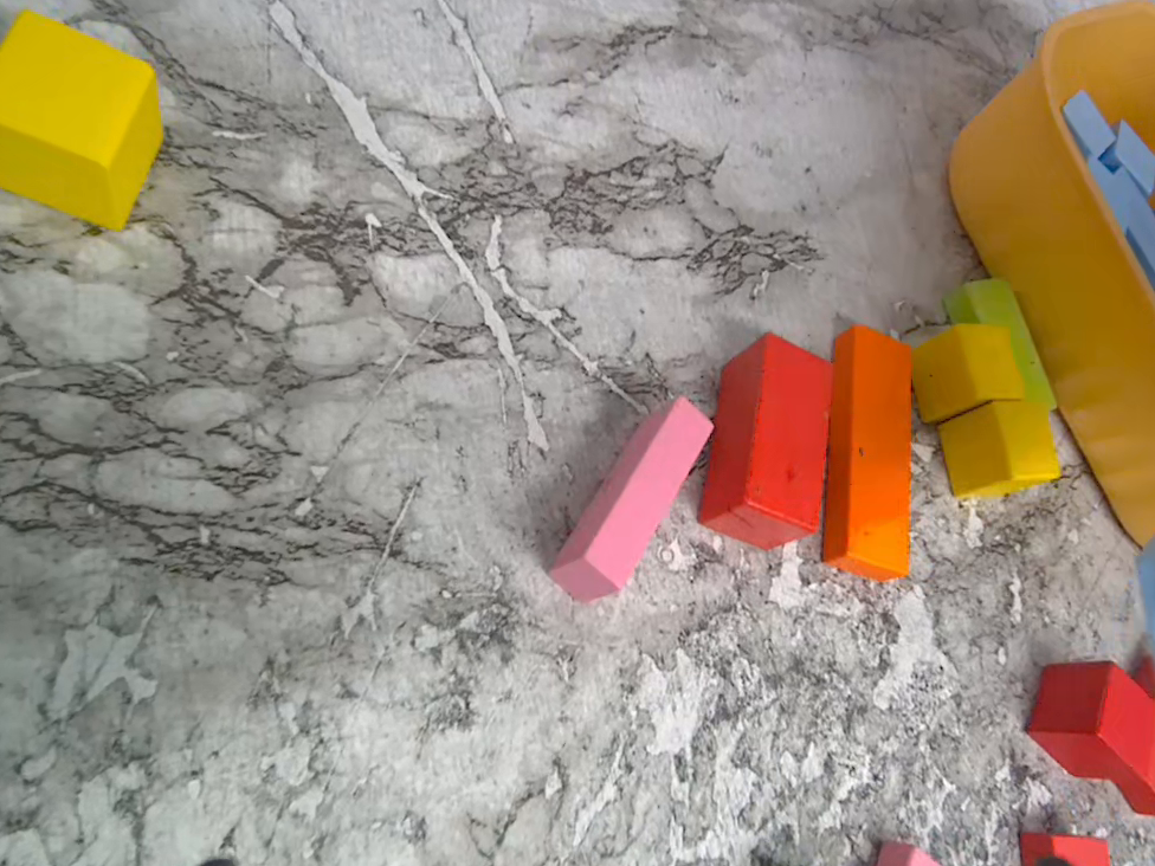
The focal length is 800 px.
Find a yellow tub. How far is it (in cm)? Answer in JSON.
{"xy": [1032, 208], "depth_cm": 33.0}
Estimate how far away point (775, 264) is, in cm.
30.9
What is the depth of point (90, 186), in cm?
19.0
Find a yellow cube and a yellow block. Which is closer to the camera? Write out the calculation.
Yellow cube: at (62, 110), depth ≈ 18.1 cm
Yellow block: at (1000, 454), depth ≈ 29.9 cm
Comparison: 18.1 < 29.9
Closer to the camera: yellow cube
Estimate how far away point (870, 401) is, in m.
0.29
